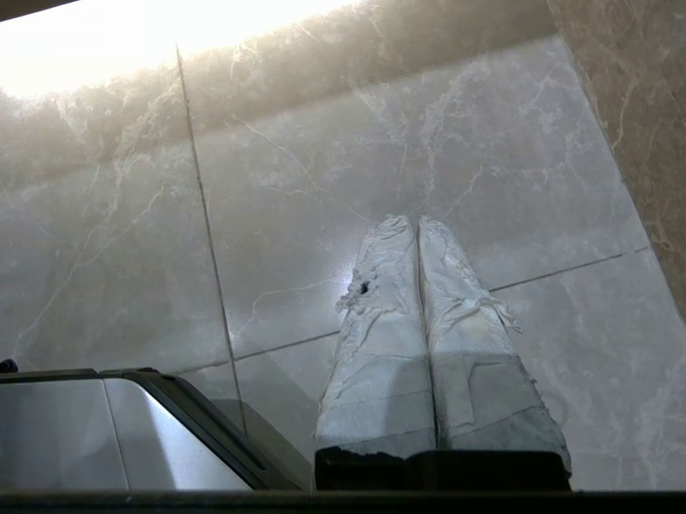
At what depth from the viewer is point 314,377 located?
596mm

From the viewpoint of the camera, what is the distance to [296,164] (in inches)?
26.21

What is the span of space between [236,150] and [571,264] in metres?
0.495

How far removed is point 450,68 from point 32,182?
64.7 centimetres

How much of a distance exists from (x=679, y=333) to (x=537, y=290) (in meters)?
0.185

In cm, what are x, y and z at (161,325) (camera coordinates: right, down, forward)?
(-24.6, 9.3, 63.8)

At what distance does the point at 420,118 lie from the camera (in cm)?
65.6

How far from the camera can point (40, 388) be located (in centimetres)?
37.9

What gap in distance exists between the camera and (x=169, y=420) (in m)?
0.363

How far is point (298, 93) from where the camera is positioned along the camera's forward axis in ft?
2.267

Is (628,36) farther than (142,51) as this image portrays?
No

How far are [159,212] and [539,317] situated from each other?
0.544 m

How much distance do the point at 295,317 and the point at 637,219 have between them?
47.3 cm

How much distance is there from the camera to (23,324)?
0.662m

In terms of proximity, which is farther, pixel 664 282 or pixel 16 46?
pixel 16 46

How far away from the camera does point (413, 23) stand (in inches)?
27.32

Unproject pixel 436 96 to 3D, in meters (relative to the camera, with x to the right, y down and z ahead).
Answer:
(0.137, -0.235, 0.661)

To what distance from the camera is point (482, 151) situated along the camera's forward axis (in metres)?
0.632

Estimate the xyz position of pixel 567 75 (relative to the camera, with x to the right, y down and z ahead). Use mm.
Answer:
(326, -264, 641)

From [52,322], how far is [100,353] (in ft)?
0.281

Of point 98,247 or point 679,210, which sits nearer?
point 679,210
